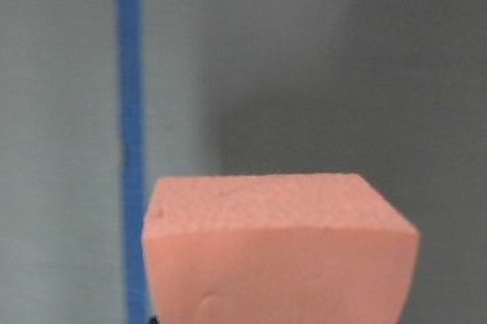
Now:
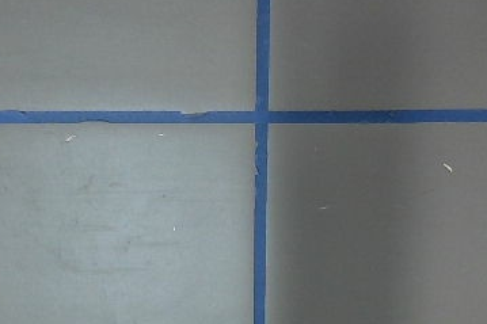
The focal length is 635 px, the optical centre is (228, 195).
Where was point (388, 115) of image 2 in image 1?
out of view
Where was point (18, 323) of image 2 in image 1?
out of view
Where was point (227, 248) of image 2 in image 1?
out of view
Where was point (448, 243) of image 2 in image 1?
out of view
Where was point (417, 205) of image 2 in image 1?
out of view
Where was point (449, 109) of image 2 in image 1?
out of view
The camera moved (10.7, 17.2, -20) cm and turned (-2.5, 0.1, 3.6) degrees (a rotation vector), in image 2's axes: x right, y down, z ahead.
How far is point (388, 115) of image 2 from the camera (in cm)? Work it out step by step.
In image 1: out of view, so can't triangulate
Depth ~ 49.4 cm
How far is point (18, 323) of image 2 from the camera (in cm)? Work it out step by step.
In image 1: out of view, so can't triangulate
Depth ~ 54.6 cm
